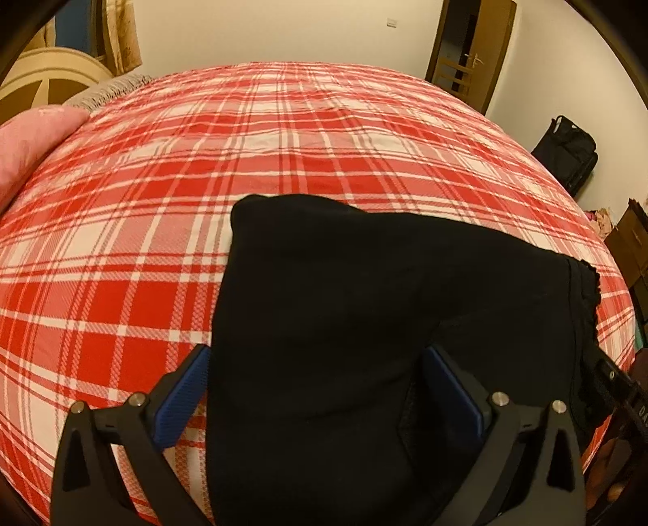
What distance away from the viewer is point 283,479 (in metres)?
0.08

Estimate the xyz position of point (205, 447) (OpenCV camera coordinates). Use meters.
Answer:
(-0.052, 0.080, 0.088)

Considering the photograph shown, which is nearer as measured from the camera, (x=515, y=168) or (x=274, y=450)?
(x=274, y=450)

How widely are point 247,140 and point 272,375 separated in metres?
0.29

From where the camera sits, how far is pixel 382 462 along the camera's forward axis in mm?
85

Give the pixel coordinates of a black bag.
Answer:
(567,158)

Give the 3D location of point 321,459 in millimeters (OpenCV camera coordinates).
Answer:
(2, 79, 86)

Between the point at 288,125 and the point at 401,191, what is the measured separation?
20.5cm

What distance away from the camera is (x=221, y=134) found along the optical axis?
28.4 cm

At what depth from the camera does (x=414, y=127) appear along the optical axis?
348 millimetres

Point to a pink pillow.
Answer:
(32, 141)

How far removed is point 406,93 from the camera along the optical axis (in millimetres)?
565

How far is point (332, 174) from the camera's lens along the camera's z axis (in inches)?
9.35

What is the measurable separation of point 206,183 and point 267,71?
753mm

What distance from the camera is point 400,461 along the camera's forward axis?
8.5 centimetres

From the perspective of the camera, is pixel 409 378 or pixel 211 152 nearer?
pixel 409 378

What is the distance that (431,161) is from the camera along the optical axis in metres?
0.28

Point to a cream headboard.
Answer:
[44,77]

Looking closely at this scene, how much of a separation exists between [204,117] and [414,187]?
0.35 metres

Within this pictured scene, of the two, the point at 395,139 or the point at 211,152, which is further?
the point at 395,139

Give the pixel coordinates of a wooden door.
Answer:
[491, 47]
